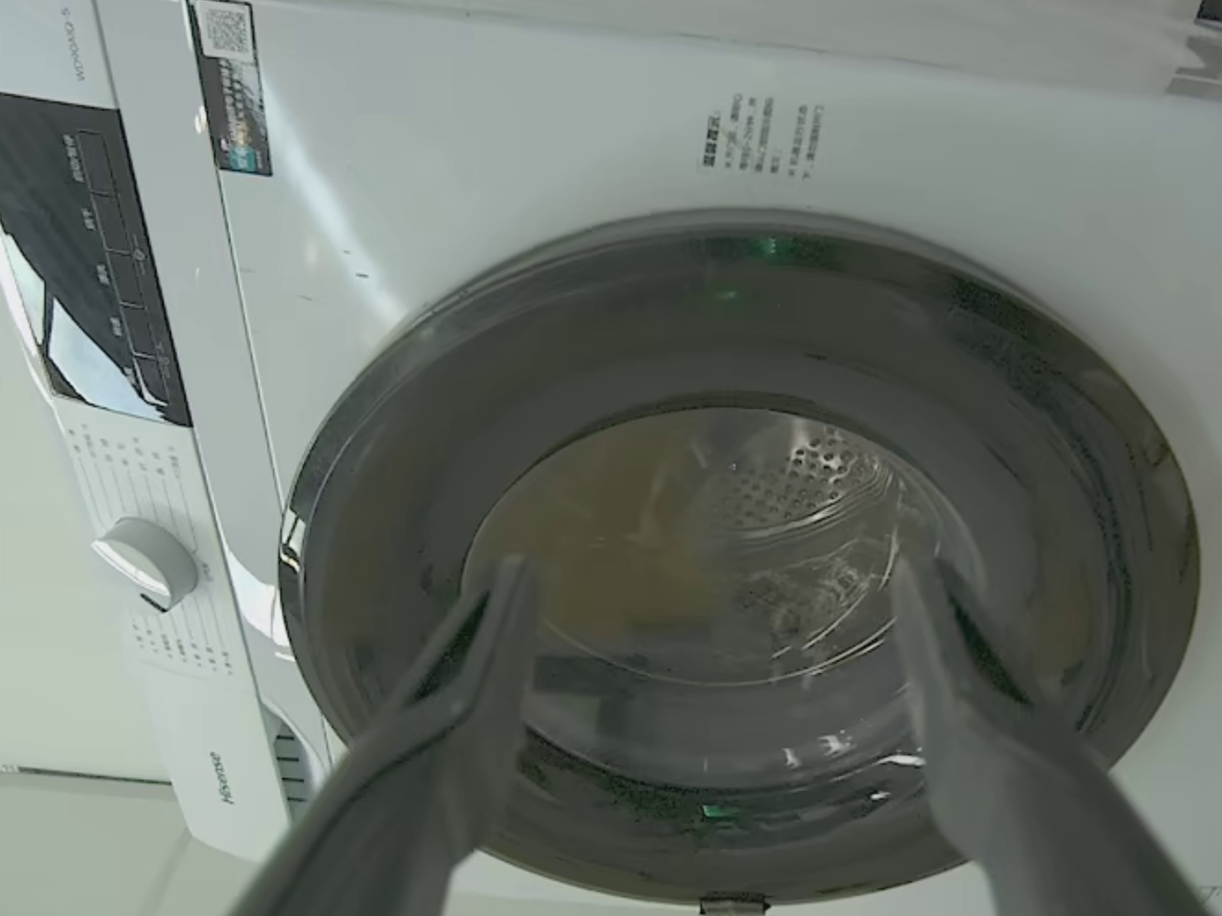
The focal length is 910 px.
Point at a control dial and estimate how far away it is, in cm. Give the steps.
Pixel: (141, 548)
Endpoints: (114, 524), (187, 594)
Span in the image = sqrt((187 - 114)^2 + (594 - 524)^2) = 101 px
True span ≈ 5.3 cm
Distance from the camera = focal length * true span / span in the image = 910 * 5.3 / 101 = 47.8 cm
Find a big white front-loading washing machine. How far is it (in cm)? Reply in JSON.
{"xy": [714, 277], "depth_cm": 35.6}
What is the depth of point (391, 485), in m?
0.432
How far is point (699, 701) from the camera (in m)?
0.631
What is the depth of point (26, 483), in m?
1.126
